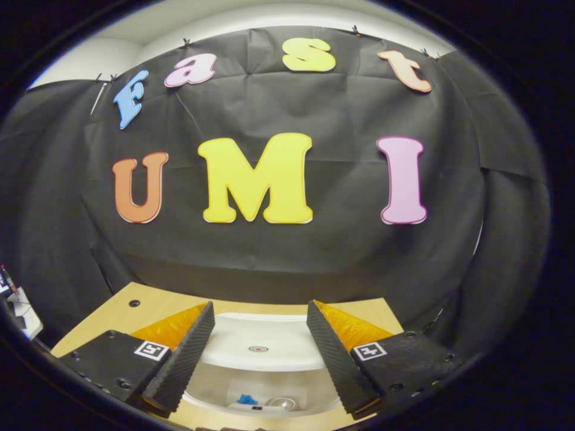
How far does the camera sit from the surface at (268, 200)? Approximately 55.8 cm.
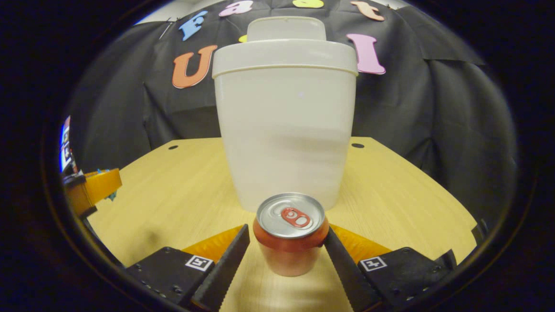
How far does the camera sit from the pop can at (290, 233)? Approximately 9.9 cm.
